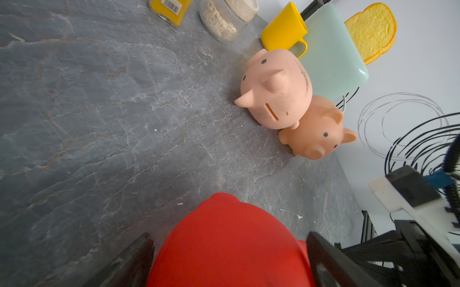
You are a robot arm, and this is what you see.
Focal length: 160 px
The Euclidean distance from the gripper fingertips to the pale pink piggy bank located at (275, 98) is 182 millimetres.
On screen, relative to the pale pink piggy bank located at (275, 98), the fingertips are lower.
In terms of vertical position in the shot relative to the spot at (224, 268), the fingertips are further up.
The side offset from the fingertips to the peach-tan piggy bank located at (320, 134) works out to 153 millimetres to the right.
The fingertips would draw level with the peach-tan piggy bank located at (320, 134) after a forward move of 185 millimetres.
